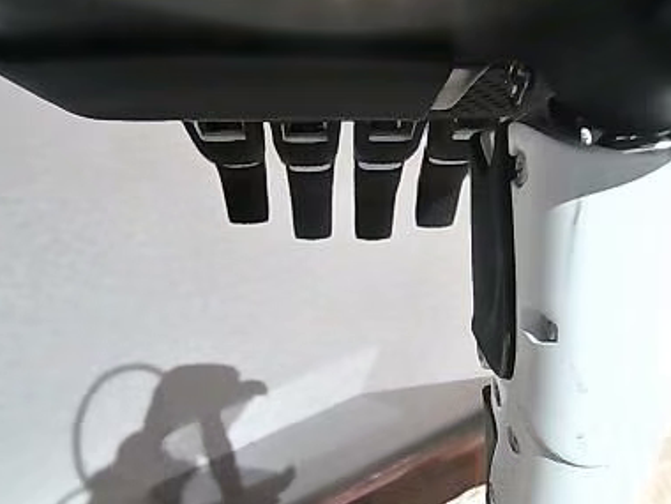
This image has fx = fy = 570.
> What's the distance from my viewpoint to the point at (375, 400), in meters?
0.629 meters
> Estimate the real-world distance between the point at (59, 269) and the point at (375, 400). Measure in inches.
13.9 inches
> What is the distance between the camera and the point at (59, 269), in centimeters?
57.3 centimeters
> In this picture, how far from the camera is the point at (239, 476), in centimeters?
55.6 centimeters
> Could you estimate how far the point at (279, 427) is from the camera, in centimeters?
58.6 centimeters
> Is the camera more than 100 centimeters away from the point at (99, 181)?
no
